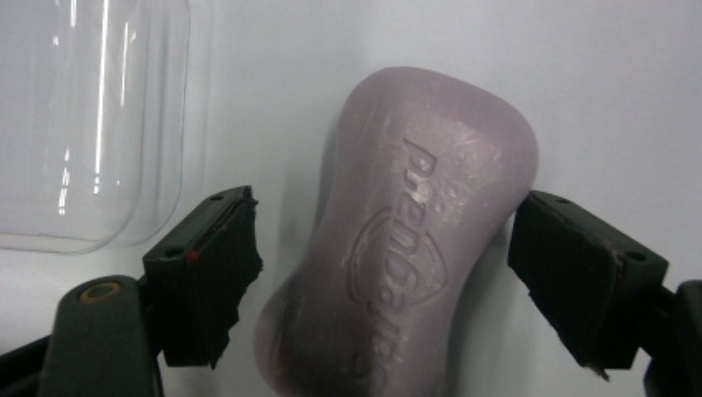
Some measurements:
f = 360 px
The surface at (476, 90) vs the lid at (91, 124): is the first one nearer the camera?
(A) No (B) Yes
B
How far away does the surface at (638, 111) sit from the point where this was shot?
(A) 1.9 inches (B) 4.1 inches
B
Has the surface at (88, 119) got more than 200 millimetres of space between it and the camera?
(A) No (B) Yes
A
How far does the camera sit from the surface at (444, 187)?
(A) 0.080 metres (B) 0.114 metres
A
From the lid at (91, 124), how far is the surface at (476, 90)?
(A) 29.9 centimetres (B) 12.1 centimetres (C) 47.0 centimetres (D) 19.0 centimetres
B
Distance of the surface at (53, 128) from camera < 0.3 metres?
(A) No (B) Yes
B
